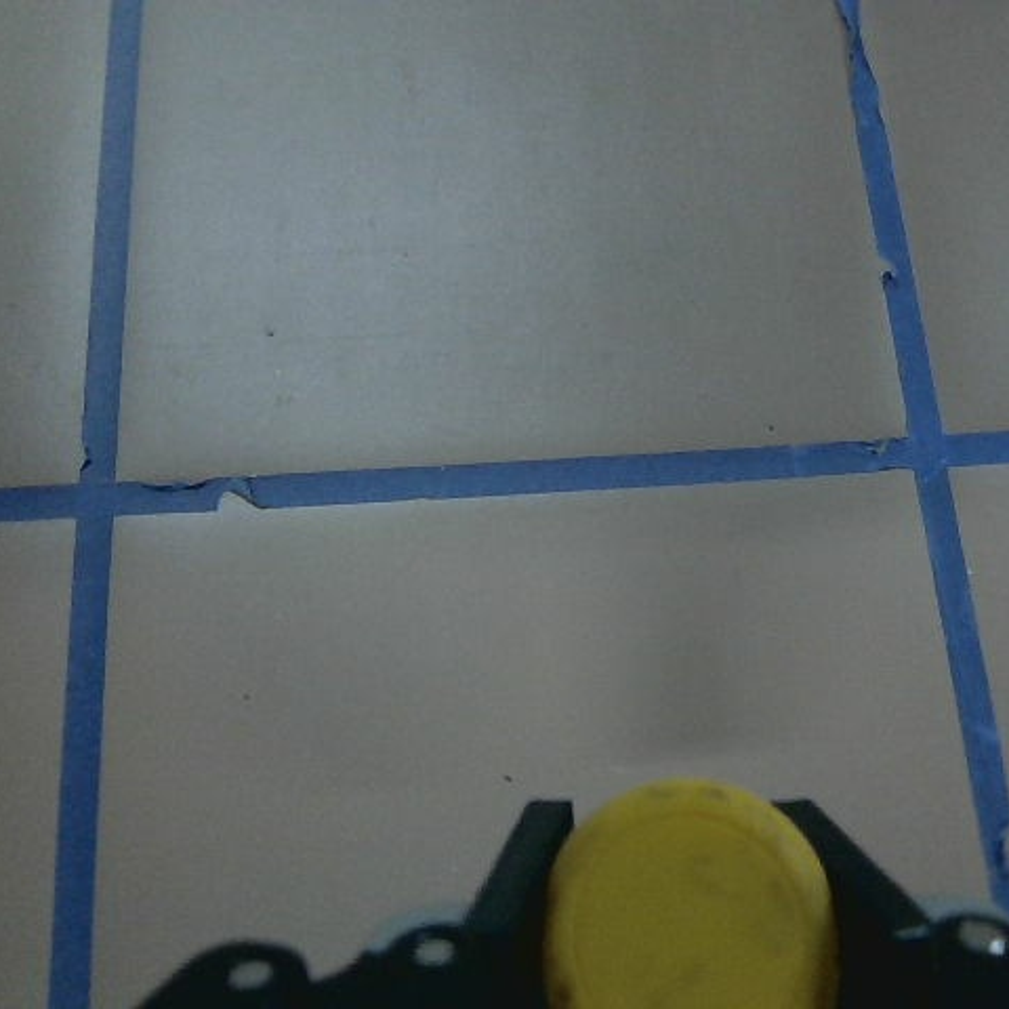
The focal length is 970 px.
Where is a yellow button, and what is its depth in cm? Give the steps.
Location: (688, 888)
Edges: (549, 894), (829, 894)
Apparent size = 829 - 549 = 280 px
Actual size: about 3.7 cm
Distance = focal length * actual size / apparent size = 970 * 3.7 / 280 = 12.8 cm
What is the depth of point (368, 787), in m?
0.26
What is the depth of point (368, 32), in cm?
32.5
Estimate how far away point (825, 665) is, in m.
0.27
